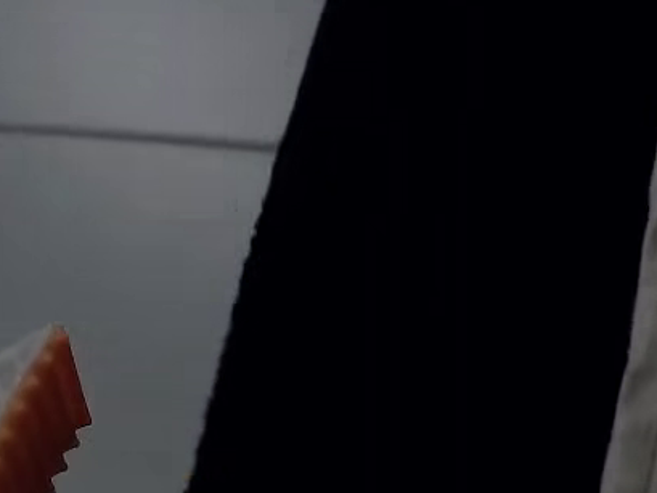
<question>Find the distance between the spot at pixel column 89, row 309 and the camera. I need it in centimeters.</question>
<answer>32.2 cm</answer>
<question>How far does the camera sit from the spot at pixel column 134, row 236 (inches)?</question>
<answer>13.0 in</answer>
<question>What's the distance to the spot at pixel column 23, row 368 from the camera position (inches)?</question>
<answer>4.6 in</answer>
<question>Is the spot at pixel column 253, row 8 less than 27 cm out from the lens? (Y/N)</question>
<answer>N</answer>
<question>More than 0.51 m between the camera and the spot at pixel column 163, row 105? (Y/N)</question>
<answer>N</answer>
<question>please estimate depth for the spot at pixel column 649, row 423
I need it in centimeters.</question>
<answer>24.2 cm</answer>
